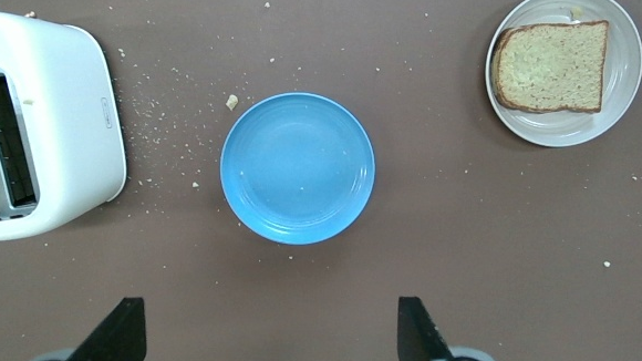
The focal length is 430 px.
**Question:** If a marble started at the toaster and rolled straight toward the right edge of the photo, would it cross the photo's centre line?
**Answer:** yes

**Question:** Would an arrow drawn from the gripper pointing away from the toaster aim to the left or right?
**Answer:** right

